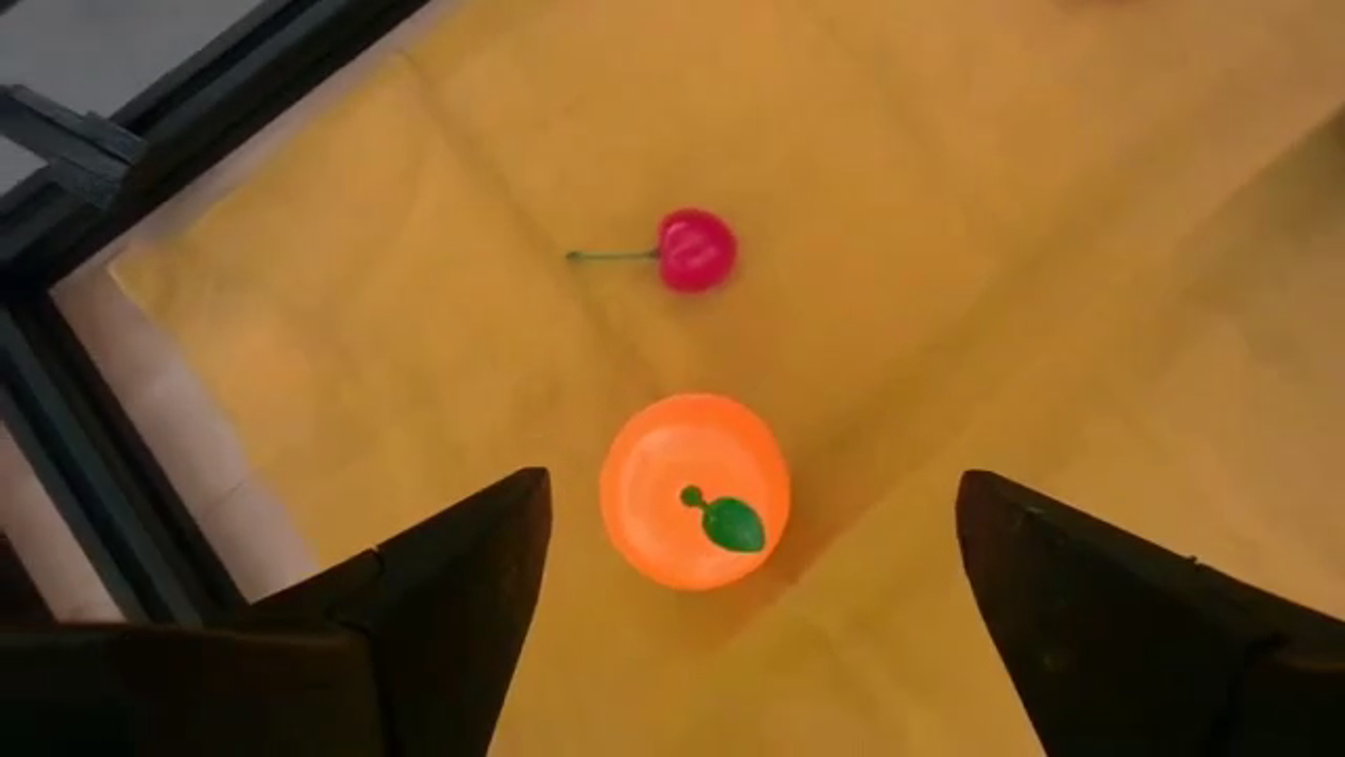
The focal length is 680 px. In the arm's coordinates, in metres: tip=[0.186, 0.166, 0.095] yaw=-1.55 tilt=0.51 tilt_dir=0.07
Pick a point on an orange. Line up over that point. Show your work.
Orange: pixel (694, 469)
Going straight down, the gripper lands at: (728, 502)
Error right in the picture ≈ -0.008 m
Error up in the picture ≈ 0.008 m
Picture right, in the arm's axes = (cos(yaw), sin(yaw)) = (cos(-1.55), sin(-1.55)) = (0.021, -1.000)
Picture up, in the arm's axes = (-sin(yaw), cos(yaw)) = (1.000, 0.021)
Move = error right × picture right + error up × picture up = -0.008 × (0.021, -1.000) + 0.008 × (1.000, 0.021) = (0.008, 0.008) m
Target = tip + move = (0.186, 0.166) + (0.008, 0.008) = (0.194, 0.174) m
Length of the move = √(0.008² + 0.008²) = 0.011 m
Lined up before the move (within 0.02 m)? 0.011 < 0.02, so yes
